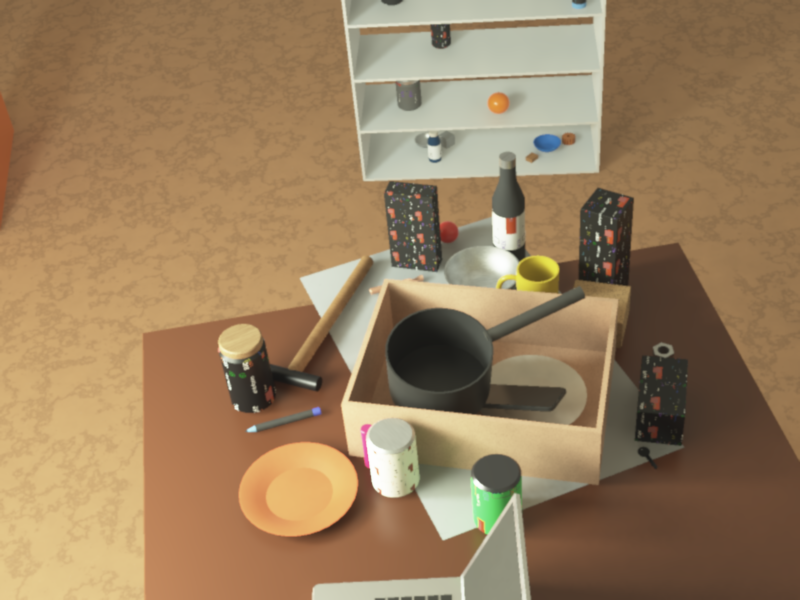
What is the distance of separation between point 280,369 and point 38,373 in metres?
1.664

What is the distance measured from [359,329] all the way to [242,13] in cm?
319.0

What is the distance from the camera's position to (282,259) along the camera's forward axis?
3795 mm

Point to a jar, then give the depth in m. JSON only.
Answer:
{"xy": [246, 368], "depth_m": 1.950}

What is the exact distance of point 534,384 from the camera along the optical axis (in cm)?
201.6

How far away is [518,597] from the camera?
4.948ft

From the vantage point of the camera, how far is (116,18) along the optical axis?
5087 mm

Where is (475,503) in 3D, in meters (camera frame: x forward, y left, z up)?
(1.773, -0.112, -0.301)

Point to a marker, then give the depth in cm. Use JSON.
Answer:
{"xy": [285, 420], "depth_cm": 199.4}

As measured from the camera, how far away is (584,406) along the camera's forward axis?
195.3cm

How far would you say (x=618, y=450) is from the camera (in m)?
1.904

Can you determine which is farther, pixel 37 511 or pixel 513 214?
pixel 37 511

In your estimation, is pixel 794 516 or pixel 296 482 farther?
pixel 296 482

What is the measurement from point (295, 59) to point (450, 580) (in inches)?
130.40

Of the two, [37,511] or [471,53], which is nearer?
[37,511]

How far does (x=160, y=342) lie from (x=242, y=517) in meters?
0.451

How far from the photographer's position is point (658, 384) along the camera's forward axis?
190.8cm

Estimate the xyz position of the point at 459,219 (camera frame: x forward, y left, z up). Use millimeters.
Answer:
(3878, -193, 260)

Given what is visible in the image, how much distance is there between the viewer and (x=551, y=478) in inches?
73.61
